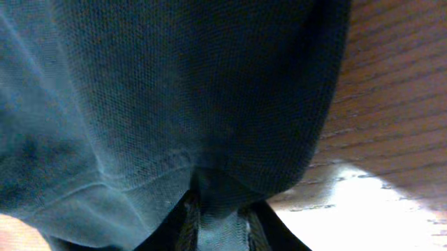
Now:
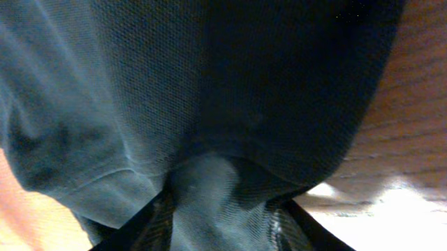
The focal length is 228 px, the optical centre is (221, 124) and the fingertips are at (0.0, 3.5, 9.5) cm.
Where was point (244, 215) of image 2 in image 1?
[218, 224]
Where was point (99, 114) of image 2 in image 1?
[69, 127]
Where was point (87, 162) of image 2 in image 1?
[57, 177]
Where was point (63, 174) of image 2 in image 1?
[29, 192]
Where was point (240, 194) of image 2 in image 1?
[215, 204]
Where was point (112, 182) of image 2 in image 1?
[83, 198]
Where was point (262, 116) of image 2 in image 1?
[232, 129]
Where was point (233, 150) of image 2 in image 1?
[206, 162]
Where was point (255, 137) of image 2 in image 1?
[226, 149]
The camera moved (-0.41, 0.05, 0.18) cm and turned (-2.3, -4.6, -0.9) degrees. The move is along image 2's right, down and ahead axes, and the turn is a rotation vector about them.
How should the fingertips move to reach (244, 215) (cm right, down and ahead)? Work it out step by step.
Same point in image 1: (218, 224)
Lens distortion: small
With the camera's turn undone = (218, 224) rotated by (2.3, 4.6, 0.9) degrees = (235, 214)
Disparity in x = 235 - 244 = -9 px, too small to triangulate
Estimated depth: about 9.4 cm
Right of the camera = (x - centre x) * depth / focal length = (244 - 221) * 9.4 / 228 = 0.9 cm
Down from the camera = (y - centre y) * depth / focal length = (215 - 124) * 9.4 / 228 = 3.8 cm
Offset = (right, down, depth) - fingertips = (0.9, 3.8, 9.4) - (0.0, 3.5, 9.5) = (0.9, 0.3, -0.1) cm
Between the fingers? yes
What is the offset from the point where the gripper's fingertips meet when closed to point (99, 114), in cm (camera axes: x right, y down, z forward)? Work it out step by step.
Same point in image 1: (69, 127)
Lens distortion: small
With the camera's turn undone = (69, 127) rotated by (2.3, 4.6, 0.9) degrees = (94, 116)
Disparity in x = 94 - 99 = -5 px, too small to triangulate
Estimated depth: about 11.4 cm
Right of the camera = (x - centre x) * depth / focal length = (99 - 221) * 11.4 / 228 = -6.1 cm
Down from the camera = (y - centre y) * depth / focal length = (114 - 124) * 11.4 / 228 = -0.5 cm
Offset = (right, down, depth) - fingertips = (-6.1, -0.5, 11.4) - (0.0, 3.5, 9.5) = (-6.1, -4.0, 1.9) cm
Between the fingers? no
